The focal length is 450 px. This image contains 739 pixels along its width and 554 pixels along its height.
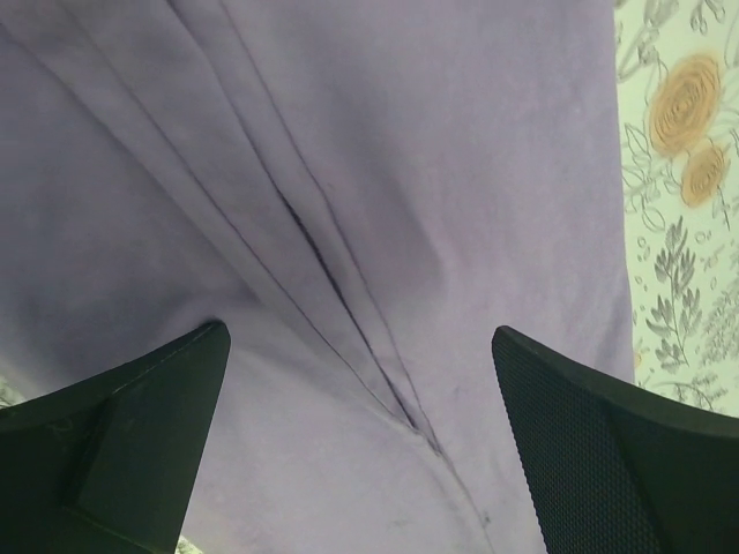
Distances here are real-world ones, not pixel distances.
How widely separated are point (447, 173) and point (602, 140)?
7.0cm

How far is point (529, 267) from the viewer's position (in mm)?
192

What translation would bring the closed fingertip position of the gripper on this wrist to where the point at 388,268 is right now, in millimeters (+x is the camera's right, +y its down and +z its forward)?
(12, -23, 18)

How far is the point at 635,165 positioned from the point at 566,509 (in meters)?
0.154

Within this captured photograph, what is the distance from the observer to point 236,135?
0.130 m

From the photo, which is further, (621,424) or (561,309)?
(561,309)

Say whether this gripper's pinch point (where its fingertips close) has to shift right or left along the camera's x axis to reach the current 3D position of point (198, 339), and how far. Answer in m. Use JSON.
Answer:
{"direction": "left", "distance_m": 0.044}

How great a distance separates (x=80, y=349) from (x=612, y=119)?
20.7cm

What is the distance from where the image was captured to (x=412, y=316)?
0.181 metres

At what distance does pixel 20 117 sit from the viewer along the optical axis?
110 millimetres

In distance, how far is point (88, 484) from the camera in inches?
3.00

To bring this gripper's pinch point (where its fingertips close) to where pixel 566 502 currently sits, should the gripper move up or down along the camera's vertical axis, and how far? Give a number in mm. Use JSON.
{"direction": "down", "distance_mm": 29}

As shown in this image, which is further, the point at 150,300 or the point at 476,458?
the point at 476,458

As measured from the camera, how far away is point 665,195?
0.669 feet

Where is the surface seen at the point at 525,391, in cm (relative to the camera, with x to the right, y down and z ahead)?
(4.4, 2.9, 11.9)

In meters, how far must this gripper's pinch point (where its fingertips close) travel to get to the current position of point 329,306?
0.021

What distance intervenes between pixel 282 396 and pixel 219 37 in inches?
4.83

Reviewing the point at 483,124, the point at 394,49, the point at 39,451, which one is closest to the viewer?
the point at 39,451

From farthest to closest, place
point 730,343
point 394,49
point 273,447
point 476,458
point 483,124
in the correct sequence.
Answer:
point 730,343 → point 476,458 → point 273,447 → point 483,124 → point 394,49

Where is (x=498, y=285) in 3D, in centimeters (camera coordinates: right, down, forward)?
(5.8, 0.2, 19.0)

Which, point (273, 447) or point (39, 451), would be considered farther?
point (273, 447)

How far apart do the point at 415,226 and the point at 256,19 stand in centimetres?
8.2

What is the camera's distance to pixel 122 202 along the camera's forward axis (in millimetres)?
127

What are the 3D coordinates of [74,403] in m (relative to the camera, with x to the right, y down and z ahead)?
(-0.052, 0.022, 0.082)

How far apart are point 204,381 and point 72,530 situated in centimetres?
5.9

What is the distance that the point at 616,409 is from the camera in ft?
0.261

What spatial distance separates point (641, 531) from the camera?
71 millimetres
